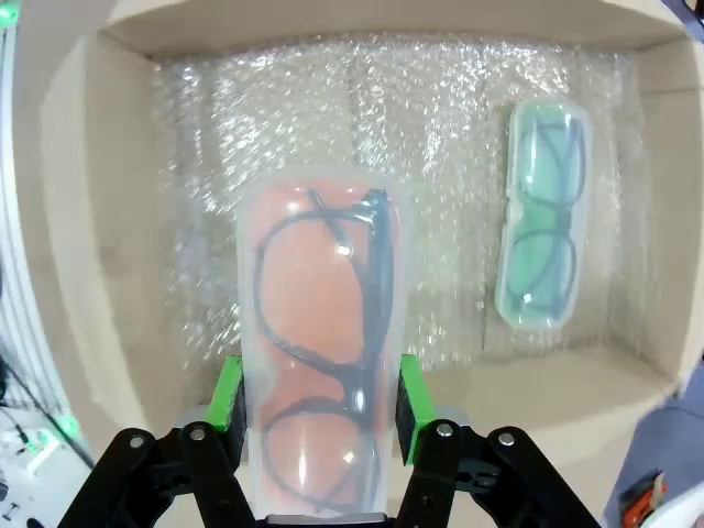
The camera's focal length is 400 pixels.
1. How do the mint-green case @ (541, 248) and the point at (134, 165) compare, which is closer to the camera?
The point at (134, 165).
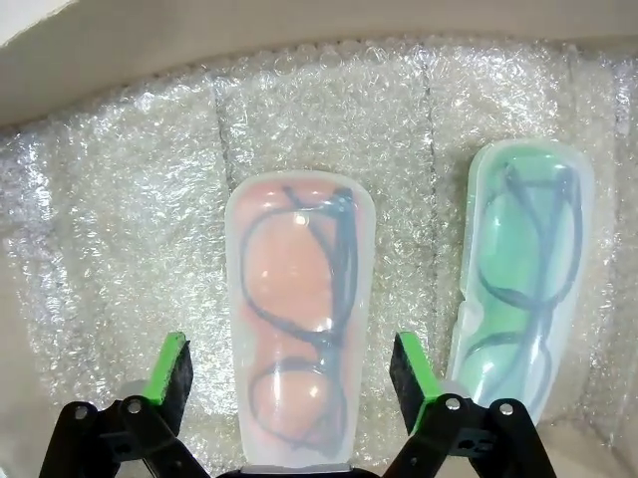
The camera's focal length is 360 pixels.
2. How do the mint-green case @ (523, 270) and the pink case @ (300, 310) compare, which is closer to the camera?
The mint-green case.
